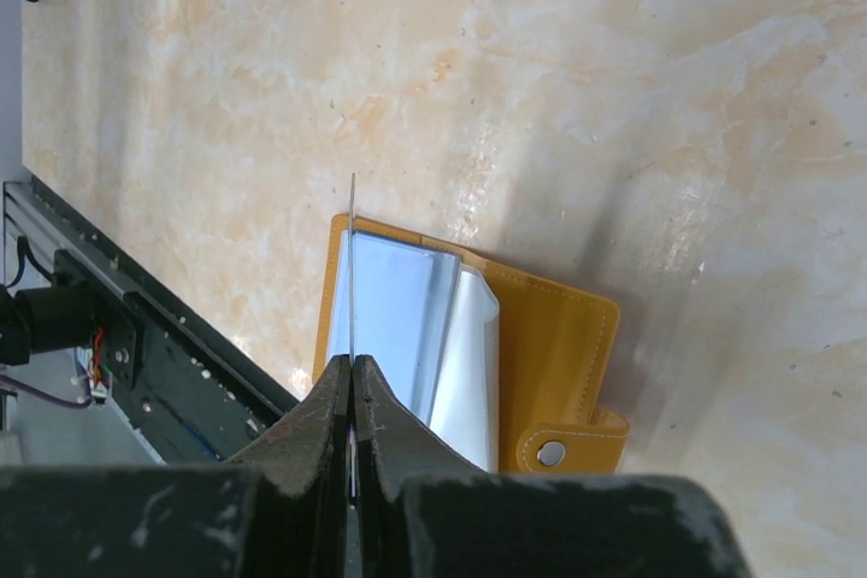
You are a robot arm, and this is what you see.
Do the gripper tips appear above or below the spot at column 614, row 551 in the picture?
The gripper tips appear above the spot at column 614, row 551 in the picture.
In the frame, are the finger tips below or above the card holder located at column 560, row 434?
The finger tips appear above the card holder located at column 560, row 434 in the frame.
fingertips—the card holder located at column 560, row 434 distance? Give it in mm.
I estimate 75 mm.
